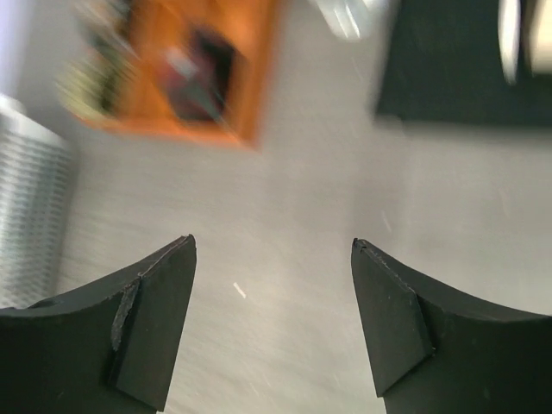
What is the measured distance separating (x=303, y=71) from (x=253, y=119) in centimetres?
7.8

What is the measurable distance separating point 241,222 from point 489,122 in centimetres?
25.6

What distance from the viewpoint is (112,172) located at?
0.49 m

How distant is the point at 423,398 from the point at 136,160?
470 millimetres

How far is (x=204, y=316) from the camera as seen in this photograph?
39.3 centimetres

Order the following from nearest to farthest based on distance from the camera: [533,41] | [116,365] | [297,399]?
1. [116,365]
2. [533,41]
3. [297,399]

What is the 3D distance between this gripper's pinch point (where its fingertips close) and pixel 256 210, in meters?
0.23

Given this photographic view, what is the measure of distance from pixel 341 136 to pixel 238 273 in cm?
18.5

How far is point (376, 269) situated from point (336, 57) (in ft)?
0.99

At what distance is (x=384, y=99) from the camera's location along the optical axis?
314mm

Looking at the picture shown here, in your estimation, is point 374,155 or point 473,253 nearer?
point 473,253

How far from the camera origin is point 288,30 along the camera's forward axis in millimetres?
384

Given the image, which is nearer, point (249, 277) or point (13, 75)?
point (249, 277)

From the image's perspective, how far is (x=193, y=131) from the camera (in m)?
0.37

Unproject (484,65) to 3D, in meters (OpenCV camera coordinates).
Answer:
(0.174, -0.119, 0.282)

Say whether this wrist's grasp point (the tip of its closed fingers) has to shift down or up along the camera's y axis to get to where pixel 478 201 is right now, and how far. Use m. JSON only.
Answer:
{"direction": "up", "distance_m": 0.022}

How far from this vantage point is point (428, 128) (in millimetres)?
306

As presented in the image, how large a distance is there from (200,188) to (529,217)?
33.3 cm

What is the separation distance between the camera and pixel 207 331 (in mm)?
389

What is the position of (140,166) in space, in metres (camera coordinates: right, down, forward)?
(-0.191, -0.055, 0.468)

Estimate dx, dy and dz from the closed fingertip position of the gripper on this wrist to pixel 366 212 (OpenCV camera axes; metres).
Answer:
(0.089, -0.012, 0.174)

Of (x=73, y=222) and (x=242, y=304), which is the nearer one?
(x=242, y=304)

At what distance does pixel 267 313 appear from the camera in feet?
1.17

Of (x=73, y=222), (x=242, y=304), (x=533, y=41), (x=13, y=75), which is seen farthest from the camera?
(x=13, y=75)

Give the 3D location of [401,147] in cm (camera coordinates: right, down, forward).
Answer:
(11.6, -5.5, 31.6)

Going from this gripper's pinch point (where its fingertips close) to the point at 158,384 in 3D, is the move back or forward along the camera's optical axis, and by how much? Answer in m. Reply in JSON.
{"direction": "back", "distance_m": 0.043}

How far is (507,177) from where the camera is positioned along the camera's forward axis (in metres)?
0.28
